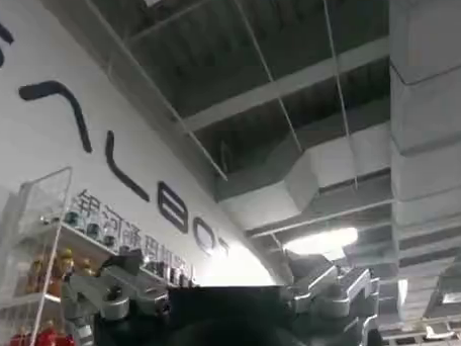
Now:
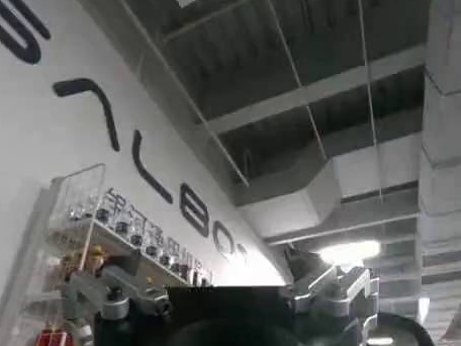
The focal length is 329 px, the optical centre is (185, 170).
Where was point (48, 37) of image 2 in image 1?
[10, 41]
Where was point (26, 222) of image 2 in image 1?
out of view
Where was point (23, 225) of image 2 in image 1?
out of view
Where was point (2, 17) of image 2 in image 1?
out of view
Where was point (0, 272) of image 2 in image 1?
out of view
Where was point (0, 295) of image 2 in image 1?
out of view
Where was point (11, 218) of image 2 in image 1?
out of view
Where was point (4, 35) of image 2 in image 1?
out of view
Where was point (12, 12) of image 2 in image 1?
out of view
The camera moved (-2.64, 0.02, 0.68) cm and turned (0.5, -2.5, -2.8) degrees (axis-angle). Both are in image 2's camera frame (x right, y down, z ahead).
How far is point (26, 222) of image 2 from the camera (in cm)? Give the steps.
Same point in image 1: out of view, so can't triangulate
Depth ≈ 44.4 cm
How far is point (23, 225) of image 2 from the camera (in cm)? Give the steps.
Same point in image 1: out of view, so can't triangulate
Depth ≈ 43.8 cm
